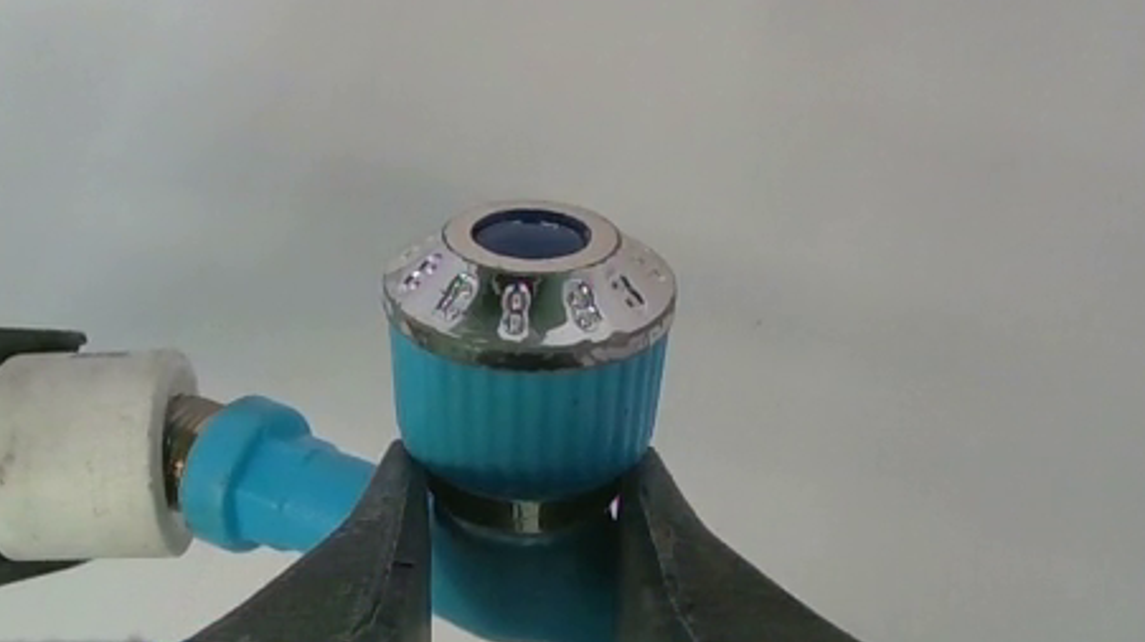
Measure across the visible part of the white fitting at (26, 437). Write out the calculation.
Real span ~ 3.5 cm
Opposite edges: (24, 356), (31, 559)
Span in pixels = sqrt((31 - 24)**2 + (559 - 356)**2) = 203 px
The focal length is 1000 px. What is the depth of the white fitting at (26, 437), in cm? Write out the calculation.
Depth = focal length * real span / span in pixels = 1000 * 3.5 / 203 = 17.2 cm
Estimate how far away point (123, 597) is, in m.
0.395
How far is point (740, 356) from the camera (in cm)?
40.5
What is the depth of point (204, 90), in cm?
47.7
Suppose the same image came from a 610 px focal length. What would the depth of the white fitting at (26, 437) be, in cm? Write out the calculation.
Depth = focal length * real span / span in pixels = 610 * 3.5 / 203 = 10.5 cm
